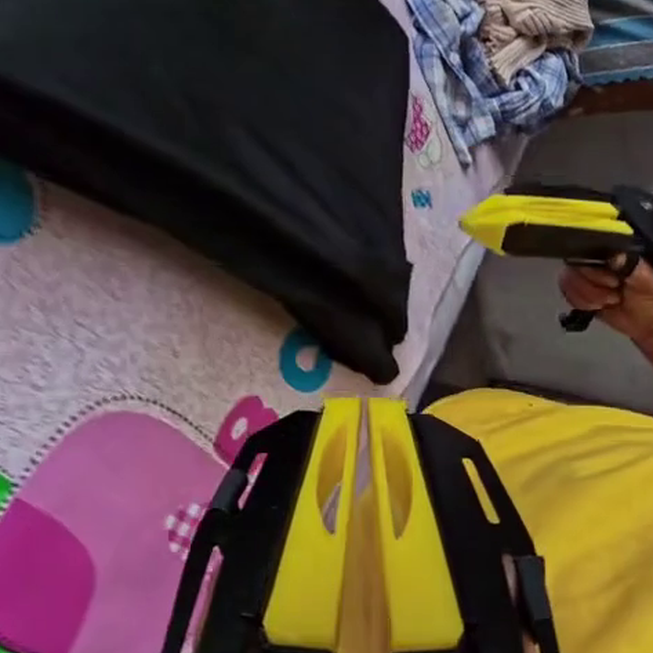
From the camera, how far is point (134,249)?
0.183 m

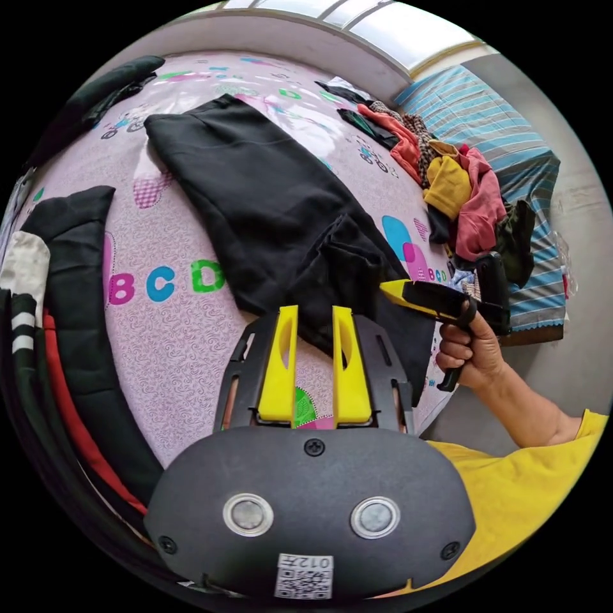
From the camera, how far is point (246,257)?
0.212 m

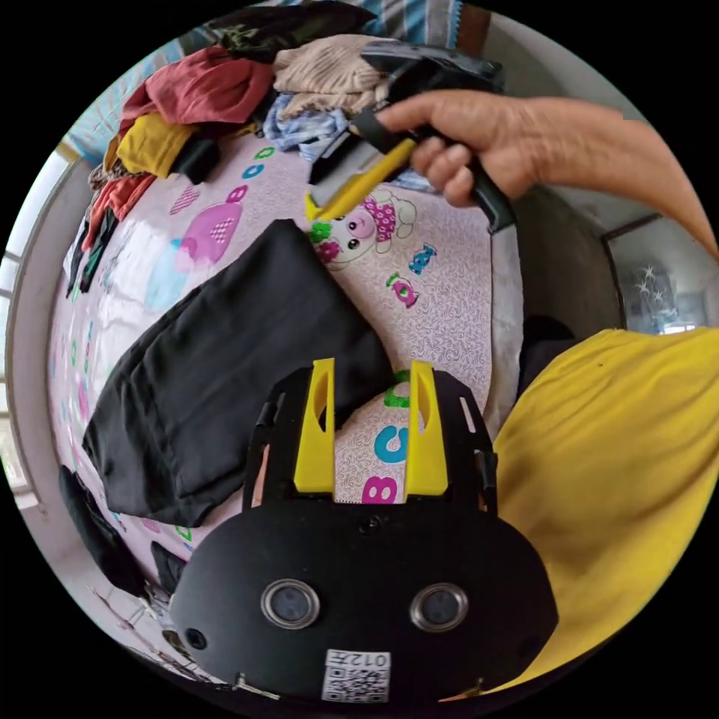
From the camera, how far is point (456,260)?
0.246 m

